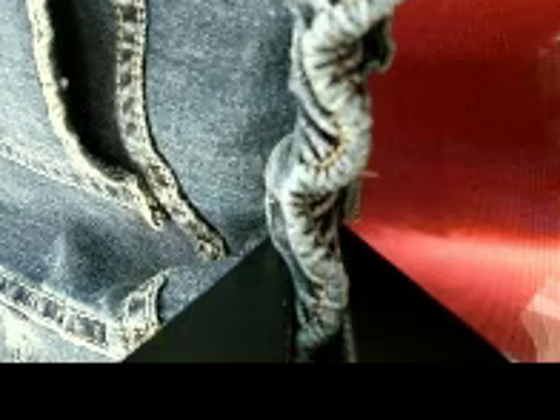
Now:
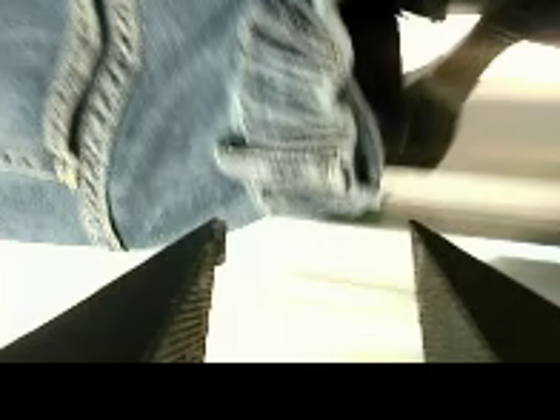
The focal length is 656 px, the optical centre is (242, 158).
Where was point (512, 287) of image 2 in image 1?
on the gripper
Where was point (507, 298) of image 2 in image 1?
on the gripper
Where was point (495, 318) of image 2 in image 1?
on the gripper
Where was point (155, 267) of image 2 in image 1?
on the gripper
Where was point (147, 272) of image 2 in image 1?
on the gripper
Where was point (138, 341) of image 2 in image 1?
on the gripper
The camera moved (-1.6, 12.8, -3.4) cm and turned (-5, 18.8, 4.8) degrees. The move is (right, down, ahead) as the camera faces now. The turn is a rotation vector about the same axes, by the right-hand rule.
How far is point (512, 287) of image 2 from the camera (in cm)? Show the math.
Match in image 1: it moves with the camera, so can't triangulate
Estimated depth ≈ 12.3 cm
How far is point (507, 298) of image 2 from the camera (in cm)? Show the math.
Match in image 1: it moves with the camera, so can't triangulate
Estimated depth ≈ 11.8 cm
